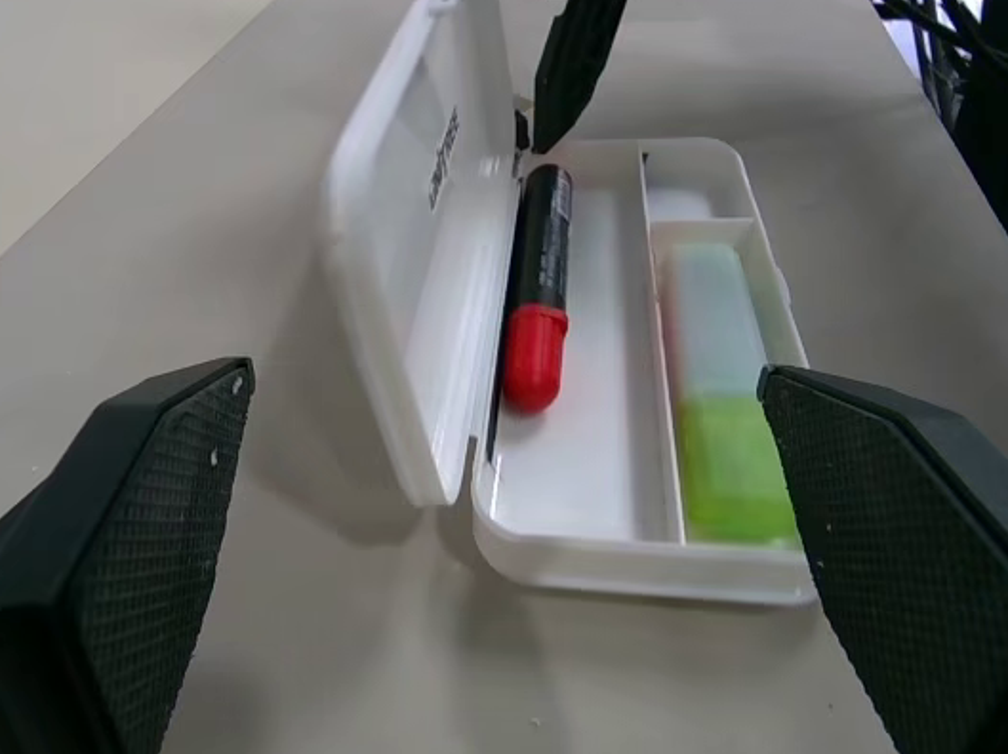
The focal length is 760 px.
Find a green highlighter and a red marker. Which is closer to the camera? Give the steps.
Green highlighter: pixel (732, 480), depth ≈ 17.6 cm
Red marker: pixel (538, 326), depth ≈ 21.1 cm
Compare the depths: 17.6 < 21.1
Answer: green highlighter
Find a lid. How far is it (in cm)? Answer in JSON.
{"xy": [418, 185], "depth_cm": 16.8}
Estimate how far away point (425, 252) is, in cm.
17.2
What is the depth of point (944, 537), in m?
0.066
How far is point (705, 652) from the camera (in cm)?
15.5
